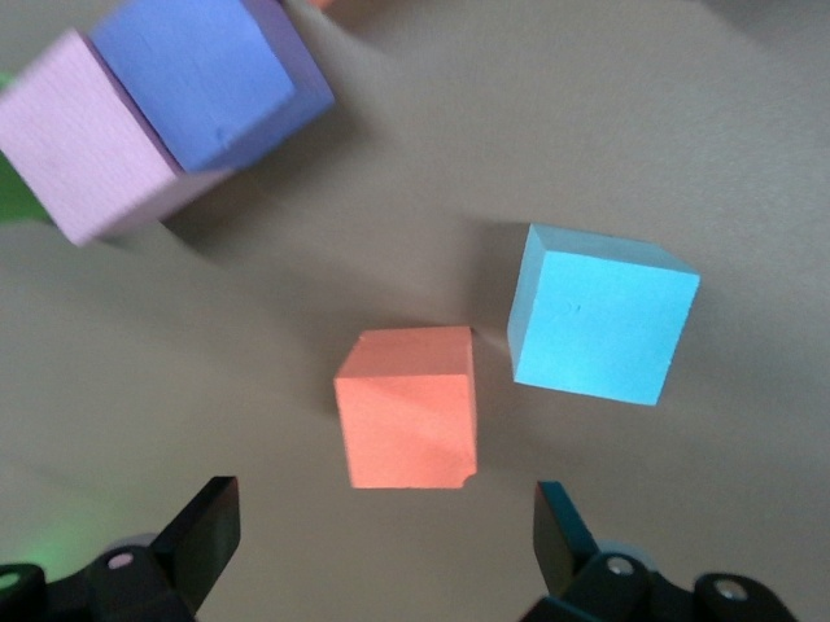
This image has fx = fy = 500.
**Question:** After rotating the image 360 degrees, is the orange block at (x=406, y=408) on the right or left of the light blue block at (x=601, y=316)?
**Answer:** Left.

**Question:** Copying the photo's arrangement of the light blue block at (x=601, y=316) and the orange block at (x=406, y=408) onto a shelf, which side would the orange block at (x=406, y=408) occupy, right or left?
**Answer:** Left.

